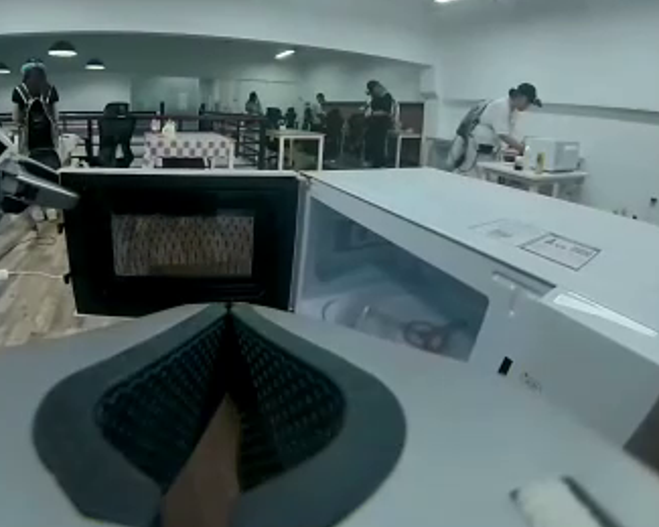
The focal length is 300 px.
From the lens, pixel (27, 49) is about 7.3 feet away.
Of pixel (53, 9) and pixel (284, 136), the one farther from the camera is pixel (284, 136).
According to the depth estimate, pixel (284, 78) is 15.2 feet from the camera.
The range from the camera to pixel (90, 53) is 9.4 feet.
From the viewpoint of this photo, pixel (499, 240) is 0.8 feet away.
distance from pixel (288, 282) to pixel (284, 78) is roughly 17.2 feet
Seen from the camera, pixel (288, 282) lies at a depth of 1.7 feet.
